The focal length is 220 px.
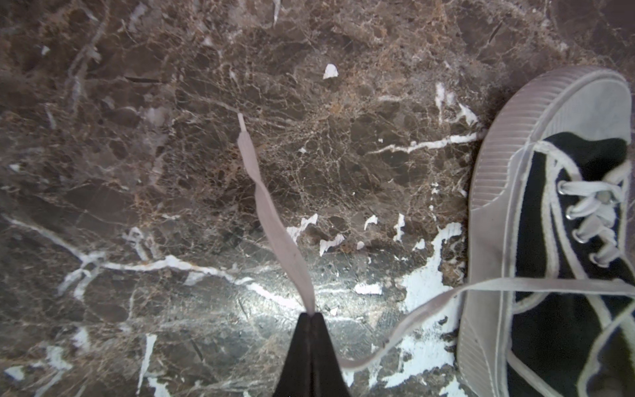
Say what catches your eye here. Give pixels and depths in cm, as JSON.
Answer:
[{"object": "sneaker", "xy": [556, 327], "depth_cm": 13.2}]

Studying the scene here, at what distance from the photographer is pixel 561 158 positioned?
14.4 cm

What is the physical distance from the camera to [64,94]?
123mm

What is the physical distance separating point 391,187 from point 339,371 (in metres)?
0.128

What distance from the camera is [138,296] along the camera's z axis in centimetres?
14.3

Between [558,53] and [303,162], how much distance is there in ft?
0.738

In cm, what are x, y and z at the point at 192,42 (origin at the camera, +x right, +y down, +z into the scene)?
(-6.8, -8.6, 13.1)

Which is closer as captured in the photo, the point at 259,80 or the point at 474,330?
the point at 259,80

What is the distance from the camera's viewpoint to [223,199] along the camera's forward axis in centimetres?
14.5

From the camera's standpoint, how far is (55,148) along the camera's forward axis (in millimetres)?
125

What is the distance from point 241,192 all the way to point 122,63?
0.309ft

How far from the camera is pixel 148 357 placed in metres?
0.148

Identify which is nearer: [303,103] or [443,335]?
[303,103]

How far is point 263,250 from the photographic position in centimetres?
15.4

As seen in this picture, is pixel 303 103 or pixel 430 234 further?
pixel 430 234

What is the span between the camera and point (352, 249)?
0.547 ft

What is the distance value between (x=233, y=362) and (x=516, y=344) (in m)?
0.195

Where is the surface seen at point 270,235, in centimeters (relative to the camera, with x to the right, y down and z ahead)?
(-2.6, 2.4, 15.3)
